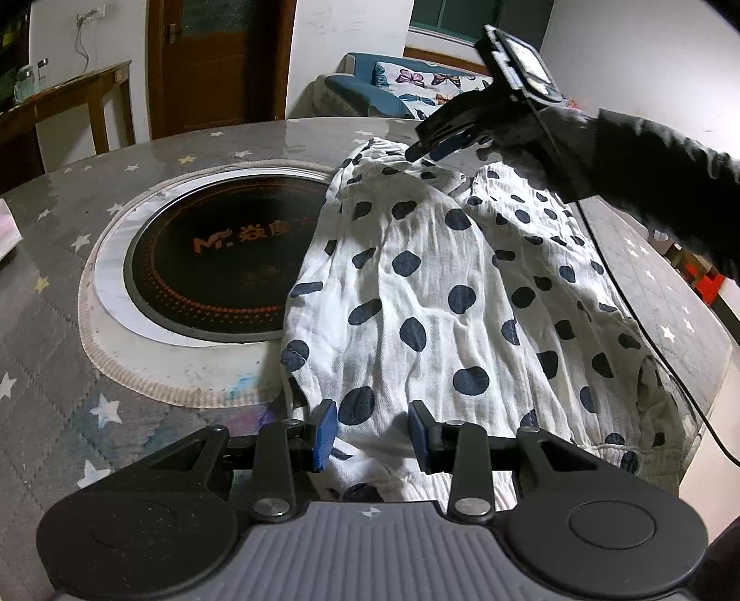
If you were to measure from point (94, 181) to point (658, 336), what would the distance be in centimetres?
69.1

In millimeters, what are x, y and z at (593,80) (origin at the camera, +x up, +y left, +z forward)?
(2437, -2225, 2236)

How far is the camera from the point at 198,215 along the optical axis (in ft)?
0.920

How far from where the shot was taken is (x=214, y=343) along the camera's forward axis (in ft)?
0.631

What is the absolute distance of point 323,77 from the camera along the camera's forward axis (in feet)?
5.454

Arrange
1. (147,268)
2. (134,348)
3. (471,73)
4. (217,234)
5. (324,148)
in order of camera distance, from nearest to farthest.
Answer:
(134,348) < (147,268) < (217,234) < (324,148) < (471,73)

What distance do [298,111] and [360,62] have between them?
0.524 m

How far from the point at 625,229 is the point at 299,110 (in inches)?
83.41

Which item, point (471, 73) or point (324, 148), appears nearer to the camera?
point (324, 148)

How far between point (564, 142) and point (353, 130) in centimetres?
34.9

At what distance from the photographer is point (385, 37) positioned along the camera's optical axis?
1681 mm

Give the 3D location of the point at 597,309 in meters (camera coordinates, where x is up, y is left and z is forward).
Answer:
(0.012, -0.188, 0.242)

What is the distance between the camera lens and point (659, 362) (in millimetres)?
238

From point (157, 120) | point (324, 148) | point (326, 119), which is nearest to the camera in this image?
point (324, 148)

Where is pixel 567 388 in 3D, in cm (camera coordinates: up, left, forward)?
(-4.0, -12.0, 18.3)

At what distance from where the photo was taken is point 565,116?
227 millimetres

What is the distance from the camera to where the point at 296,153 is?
39.2cm

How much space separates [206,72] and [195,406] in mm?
2395

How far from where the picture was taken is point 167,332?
19.1 cm

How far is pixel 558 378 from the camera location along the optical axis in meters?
0.192

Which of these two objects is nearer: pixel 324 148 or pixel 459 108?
pixel 459 108

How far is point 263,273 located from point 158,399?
119 mm

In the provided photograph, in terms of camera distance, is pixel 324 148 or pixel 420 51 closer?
pixel 324 148
